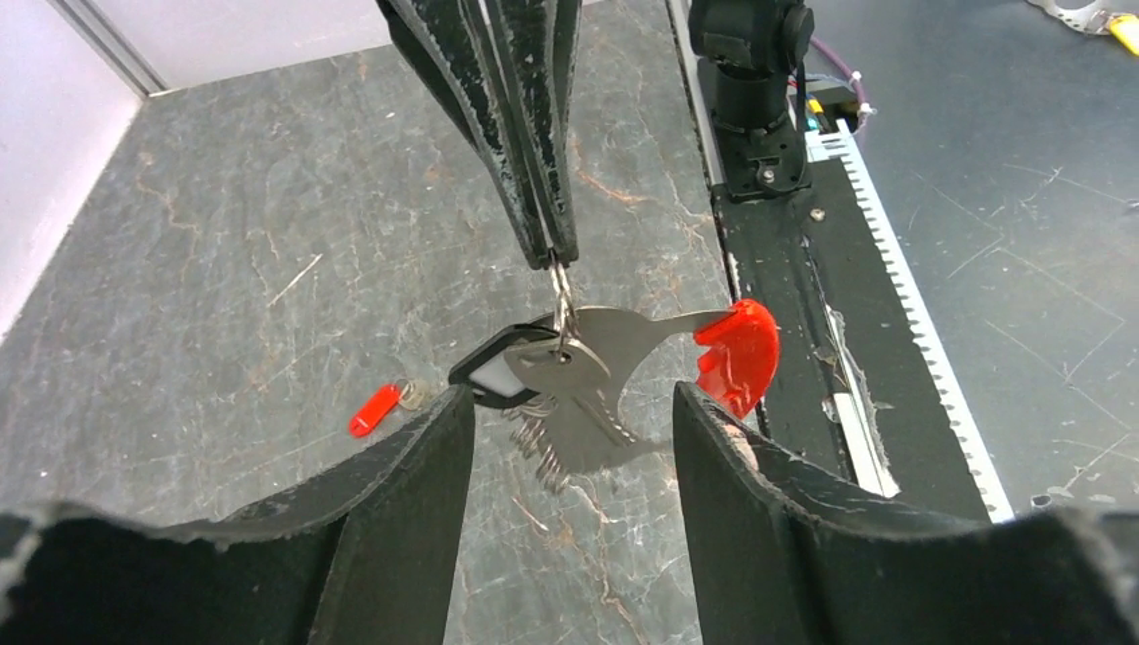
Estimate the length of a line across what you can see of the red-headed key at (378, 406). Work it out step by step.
Actual size ≈ 5.0 cm
Opposite edges: (352, 435), (398, 386)
Size in the image = √((398 - 352)² + (435 - 386)²) = 67 px
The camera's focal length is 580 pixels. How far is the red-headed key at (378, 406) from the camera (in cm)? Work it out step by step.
Depth = focal length × actual size / size in the image = 580 × 5.0 / 67 = 43.3 cm
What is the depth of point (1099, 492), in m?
0.33
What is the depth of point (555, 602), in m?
0.36
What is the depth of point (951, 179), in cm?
46.9
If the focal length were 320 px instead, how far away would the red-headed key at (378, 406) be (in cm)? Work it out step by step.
Depth = focal length × actual size / size in the image = 320 × 5.0 / 67 = 23.9 cm
